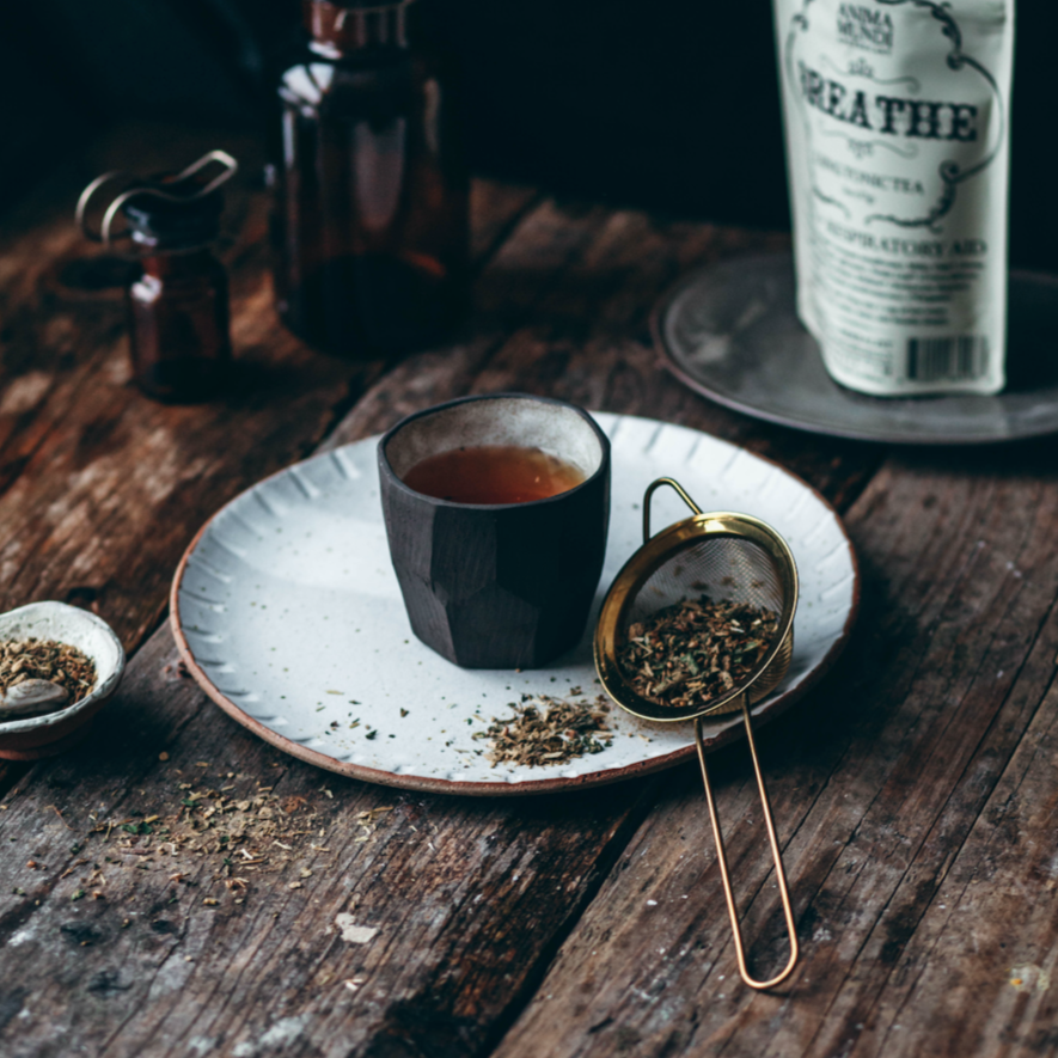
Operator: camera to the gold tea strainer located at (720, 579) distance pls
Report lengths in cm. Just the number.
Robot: 63.9
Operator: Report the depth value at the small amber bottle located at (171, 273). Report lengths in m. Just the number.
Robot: 0.767
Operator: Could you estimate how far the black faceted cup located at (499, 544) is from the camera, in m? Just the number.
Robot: 0.592
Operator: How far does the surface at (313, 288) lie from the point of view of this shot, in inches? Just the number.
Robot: 32.4
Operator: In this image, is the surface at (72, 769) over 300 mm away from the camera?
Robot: yes
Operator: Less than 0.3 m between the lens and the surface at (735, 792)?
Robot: no
